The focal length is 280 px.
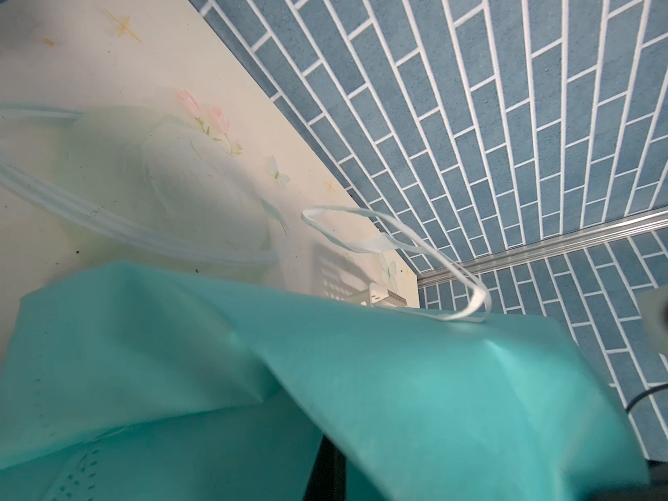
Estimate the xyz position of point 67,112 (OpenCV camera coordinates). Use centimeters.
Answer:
(-19.2, -9.3, 21.7)

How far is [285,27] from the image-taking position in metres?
0.395

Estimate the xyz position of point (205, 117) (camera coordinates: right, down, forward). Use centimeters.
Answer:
(-14.1, -13.6, 32.4)

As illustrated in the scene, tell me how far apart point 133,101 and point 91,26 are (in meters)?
0.057

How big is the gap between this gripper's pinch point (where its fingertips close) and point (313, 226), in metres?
0.361

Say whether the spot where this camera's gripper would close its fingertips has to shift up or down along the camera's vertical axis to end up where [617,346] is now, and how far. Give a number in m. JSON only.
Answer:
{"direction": "down", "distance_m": 0.138}

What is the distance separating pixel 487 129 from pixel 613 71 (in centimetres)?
16.7

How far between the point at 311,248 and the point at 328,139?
0.694 feet

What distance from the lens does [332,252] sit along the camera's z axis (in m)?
0.474

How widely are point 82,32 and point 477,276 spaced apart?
33.74 inches

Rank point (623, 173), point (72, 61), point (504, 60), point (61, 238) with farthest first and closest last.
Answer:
point (623, 173) → point (504, 60) → point (72, 61) → point (61, 238)

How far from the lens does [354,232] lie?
0.559 metres

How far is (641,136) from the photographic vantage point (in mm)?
483

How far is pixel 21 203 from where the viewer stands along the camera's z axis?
182 millimetres

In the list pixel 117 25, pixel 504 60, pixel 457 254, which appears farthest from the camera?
pixel 457 254

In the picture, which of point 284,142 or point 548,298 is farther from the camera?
point 548,298

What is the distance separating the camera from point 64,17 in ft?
0.773

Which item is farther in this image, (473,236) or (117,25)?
(473,236)

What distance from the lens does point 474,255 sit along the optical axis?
2.655 ft

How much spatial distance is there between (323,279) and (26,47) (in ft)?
1.116

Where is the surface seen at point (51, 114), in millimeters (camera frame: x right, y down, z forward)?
(-195, -88, 208)

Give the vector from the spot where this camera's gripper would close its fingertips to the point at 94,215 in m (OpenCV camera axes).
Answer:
(-0.176, -0.080, 0.119)

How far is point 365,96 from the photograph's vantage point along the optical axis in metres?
0.459

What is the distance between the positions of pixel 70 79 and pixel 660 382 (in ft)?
3.150

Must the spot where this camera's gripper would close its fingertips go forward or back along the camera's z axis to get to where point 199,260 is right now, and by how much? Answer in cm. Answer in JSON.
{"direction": "forward", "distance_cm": 17.7}

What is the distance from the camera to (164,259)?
24.2 centimetres
